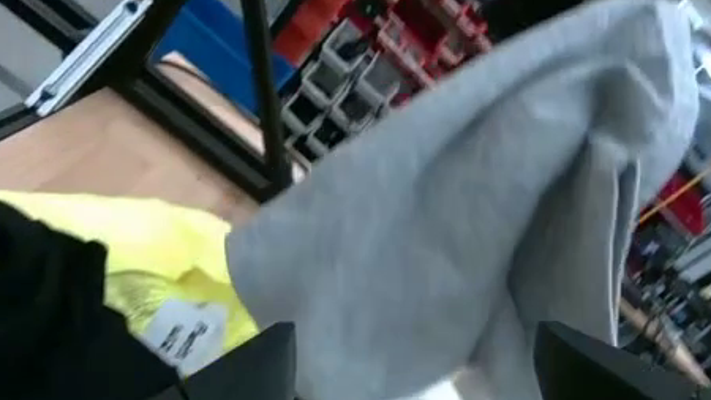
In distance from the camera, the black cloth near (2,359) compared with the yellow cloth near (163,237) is closer.
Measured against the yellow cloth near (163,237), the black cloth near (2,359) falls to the left in the image.
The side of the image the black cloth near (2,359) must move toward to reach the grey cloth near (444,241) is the right.
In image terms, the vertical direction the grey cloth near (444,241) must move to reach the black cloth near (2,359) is down.
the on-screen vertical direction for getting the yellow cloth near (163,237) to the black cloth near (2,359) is down
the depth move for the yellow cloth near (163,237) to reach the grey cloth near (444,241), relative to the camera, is closer
